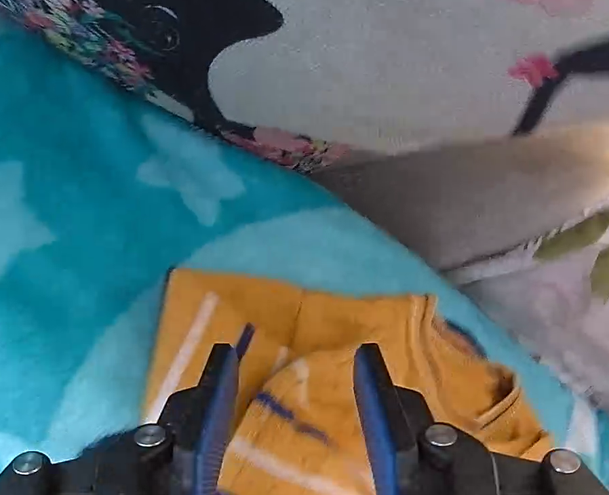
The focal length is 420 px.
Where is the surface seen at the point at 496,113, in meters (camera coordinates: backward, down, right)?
(-0.130, -0.047, 0.067)

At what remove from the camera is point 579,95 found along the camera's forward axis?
10.5 cm

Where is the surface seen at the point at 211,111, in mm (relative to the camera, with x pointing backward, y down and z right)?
(-176, -61, -41)

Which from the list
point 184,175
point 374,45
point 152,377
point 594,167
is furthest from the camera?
point 594,167

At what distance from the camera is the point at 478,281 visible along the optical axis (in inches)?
13.03

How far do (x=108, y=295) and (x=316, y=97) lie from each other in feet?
0.377

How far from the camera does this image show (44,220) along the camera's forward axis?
5.93 inches

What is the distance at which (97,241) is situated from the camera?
164 mm

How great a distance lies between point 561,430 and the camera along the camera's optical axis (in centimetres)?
38.5

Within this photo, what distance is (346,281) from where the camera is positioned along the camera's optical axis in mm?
246

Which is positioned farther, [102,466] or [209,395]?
[209,395]

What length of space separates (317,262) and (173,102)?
0.117 meters

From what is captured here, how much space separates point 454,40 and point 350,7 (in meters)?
0.030

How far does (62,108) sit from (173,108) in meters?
0.055

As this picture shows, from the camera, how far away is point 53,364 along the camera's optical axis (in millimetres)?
136

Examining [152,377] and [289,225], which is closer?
[152,377]

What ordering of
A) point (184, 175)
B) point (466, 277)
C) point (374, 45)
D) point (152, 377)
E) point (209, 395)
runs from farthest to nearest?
point (466, 277)
point (184, 175)
point (152, 377)
point (374, 45)
point (209, 395)

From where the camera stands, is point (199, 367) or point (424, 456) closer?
point (424, 456)

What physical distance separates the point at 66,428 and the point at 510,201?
30.7 cm

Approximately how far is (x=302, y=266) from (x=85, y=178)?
0.401ft

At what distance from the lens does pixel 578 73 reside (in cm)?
9.5

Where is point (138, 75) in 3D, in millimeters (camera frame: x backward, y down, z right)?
(-156, -73, -70)

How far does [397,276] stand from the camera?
278mm
